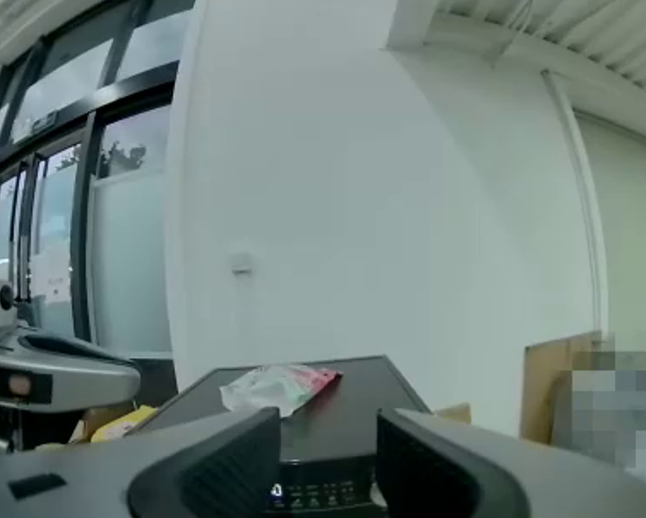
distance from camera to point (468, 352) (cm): 106
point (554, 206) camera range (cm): 113
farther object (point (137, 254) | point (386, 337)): point (137, 254)
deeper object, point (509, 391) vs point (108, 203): point (108, 203)
